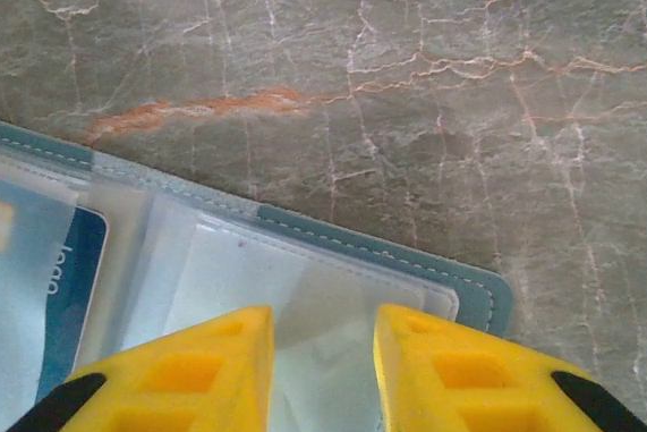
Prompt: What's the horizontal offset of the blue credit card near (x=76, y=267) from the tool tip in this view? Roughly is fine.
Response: 5 cm to the left

